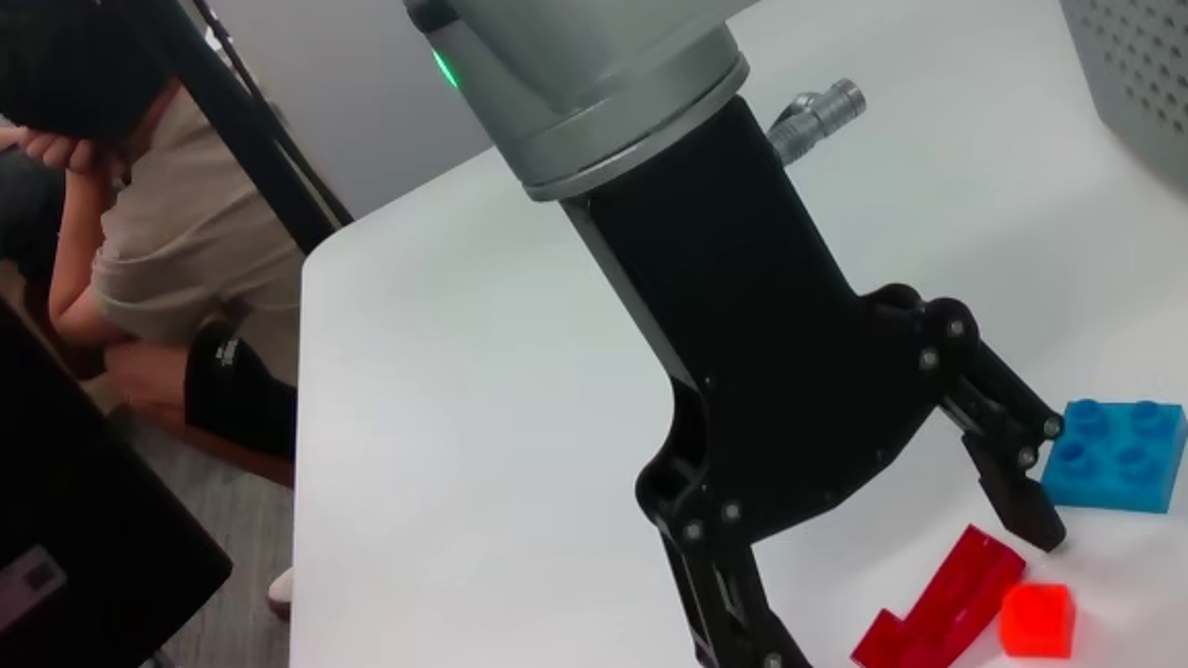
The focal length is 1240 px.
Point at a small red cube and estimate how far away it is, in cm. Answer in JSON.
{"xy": [1034, 619], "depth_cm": 31.0}
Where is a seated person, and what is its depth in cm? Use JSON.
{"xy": [130, 218], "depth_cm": 135.8}
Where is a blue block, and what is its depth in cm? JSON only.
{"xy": [1115, 455], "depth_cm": 33.5}
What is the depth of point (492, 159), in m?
0.714
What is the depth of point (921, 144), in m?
0.522
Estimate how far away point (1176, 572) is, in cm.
31.1
